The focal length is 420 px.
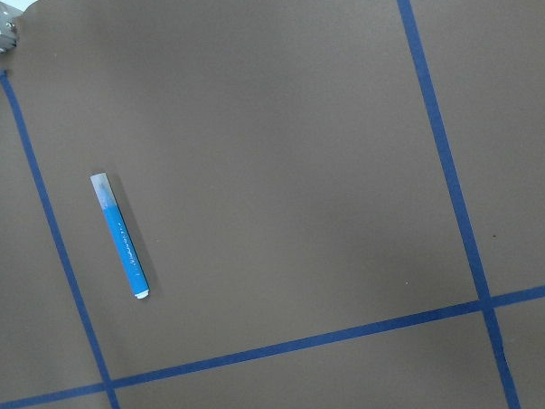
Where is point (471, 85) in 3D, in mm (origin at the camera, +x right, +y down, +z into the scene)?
(169, -101, 354)

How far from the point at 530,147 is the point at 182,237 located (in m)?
0.327

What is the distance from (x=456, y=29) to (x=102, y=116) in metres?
0.342

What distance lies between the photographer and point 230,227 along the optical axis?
0.410 metres

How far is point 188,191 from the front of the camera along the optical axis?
41.5cm

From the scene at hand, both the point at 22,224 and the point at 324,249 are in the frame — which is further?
the point at 22,224

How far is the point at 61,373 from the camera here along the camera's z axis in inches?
18.35

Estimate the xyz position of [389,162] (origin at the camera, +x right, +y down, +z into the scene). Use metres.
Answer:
(0.104, -0.038, 0.373)

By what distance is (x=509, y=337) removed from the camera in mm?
367

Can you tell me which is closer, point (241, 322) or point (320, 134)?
point (320, 134)

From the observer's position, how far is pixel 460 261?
0.369m

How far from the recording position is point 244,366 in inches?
16.57

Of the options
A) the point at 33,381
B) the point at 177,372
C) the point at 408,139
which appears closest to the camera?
the point at 408,139

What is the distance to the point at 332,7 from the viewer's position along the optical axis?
37.0cm

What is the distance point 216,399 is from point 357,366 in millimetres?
150

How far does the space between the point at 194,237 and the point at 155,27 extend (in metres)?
0.208

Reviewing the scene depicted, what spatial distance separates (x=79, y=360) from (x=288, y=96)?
14.28 inches

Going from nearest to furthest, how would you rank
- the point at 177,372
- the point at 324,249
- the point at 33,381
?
the point at 324,249 < the point at 177,372 < the point at 33,381

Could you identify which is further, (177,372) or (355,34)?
(177,372)

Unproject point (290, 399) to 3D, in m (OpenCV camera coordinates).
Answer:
(0.018, 0.194, 0.414)

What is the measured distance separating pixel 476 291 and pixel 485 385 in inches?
3.42

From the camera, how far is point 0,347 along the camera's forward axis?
48.0 centimetres

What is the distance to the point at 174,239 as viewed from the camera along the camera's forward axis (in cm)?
42.3
